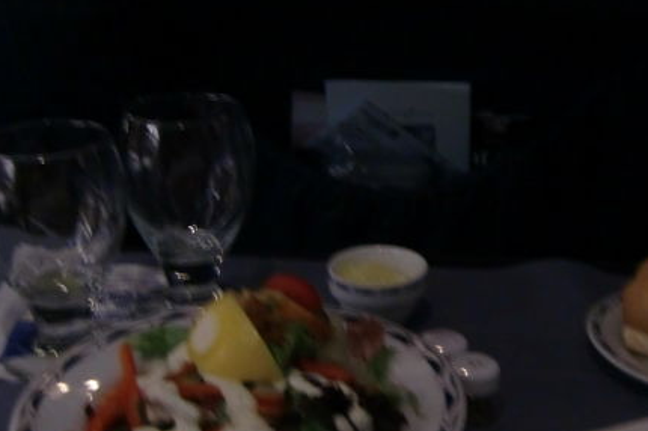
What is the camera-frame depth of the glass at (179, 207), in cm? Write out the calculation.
Opposite edges: (177, 92), (196, 297)
Physical span parallel to the image plane ≈ 13.0 cm
Span in the image = √((196 - 177)² + (297 - 92)²) = 206 px
Focal length ≈ 960 px
Distance from the camera = focal length × physical span / span in the image = 960 × 13.0 / 206 = 60.6 cm
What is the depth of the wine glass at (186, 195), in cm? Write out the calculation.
Opposite edges: (184, 92), (198, 299)
Physical span parallel to the image plane ≈ 13.1 cm
Span in the image = √((198 - 184)² + (299 - 92)²) = 207 px
Distance from the camera = focal length × physical span / span in the image = 960 × 13.1 / 207 = 60.8 cm
